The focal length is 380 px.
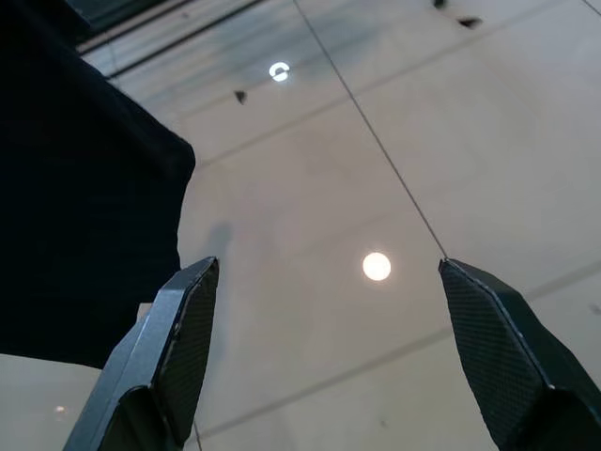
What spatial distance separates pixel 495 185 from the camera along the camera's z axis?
821 millimetres

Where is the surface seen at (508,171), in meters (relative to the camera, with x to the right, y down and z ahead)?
(0.455, -0.105, 0.824)

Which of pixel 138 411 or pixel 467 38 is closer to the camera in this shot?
pixel 138 411

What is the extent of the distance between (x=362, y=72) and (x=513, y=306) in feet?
3.194

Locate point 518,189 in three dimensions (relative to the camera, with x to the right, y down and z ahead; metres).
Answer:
(0.473, -0.065, 0.815)

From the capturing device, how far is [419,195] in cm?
83.8

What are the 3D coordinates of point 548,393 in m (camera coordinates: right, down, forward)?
(0.043, 0.030, 0.065)

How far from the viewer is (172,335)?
0.242 ft

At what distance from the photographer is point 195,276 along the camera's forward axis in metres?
0.094

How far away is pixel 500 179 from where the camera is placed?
82.3 centimetres

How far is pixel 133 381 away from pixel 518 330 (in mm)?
73

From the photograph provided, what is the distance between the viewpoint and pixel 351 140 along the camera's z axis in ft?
2.957

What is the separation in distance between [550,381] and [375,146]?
0.855 meters

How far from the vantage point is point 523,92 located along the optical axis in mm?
854

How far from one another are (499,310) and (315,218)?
78.2cm

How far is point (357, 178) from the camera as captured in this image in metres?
0.869

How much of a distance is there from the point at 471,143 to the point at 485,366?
2.823ft

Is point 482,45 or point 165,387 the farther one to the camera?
point 482,45

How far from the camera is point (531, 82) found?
2.811 ft

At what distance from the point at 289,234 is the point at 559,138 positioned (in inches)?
24.55

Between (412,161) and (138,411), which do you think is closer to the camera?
(138,411)
